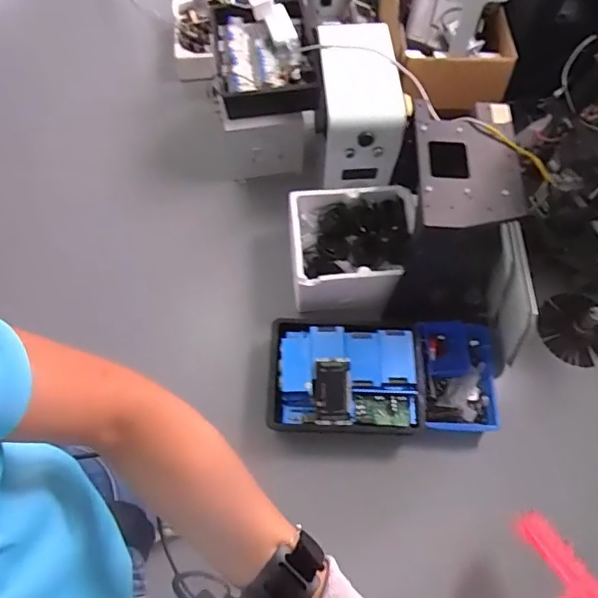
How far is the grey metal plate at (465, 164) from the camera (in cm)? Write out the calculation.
Edge pixels: (424, 103), (424, 226)
Actual span ≈ 27.5 cm
Span in the image = 226 − 103 = 123 px
Focal length ≈ 490 px
Distance from the camera = focal length × actual span / span in the image = 490 × 27.5 / 123 = 109.6 cm
